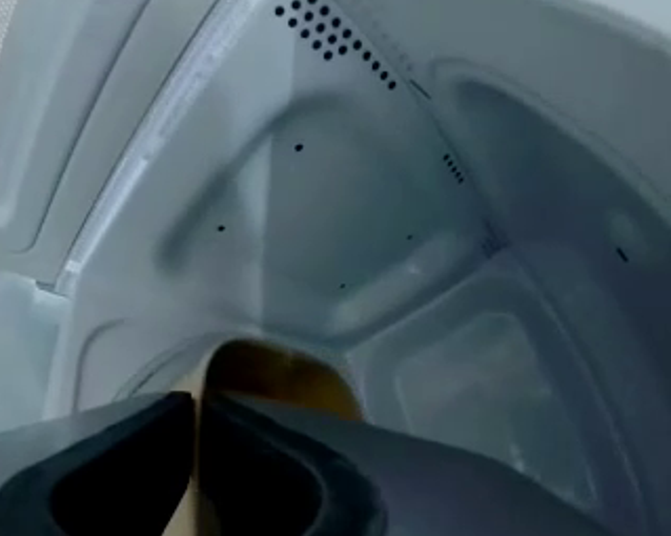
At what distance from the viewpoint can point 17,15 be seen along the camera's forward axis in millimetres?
49

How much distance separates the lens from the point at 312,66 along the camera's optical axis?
0.340 ft

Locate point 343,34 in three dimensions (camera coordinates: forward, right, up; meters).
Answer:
(0.101, 0.009, 0.082)

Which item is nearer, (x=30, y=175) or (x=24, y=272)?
(x=30, y=175)

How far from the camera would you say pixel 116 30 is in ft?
0.23

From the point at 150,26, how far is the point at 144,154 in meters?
0.05

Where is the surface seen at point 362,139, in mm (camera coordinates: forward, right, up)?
(152, 16, 60)

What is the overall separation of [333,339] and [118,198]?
0.750 feet

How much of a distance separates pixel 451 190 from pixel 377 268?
8.2cm

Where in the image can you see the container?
(272, 373)

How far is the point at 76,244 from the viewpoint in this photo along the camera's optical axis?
4.98 inches

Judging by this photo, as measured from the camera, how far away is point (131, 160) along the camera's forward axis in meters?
0.11

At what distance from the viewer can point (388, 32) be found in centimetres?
10.3

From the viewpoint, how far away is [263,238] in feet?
0.62

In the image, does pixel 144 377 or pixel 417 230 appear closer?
pixel 144 377

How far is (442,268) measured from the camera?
27.9 cm

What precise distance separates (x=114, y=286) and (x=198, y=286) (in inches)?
2.11

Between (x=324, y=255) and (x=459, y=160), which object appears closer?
(x=459, y=160)
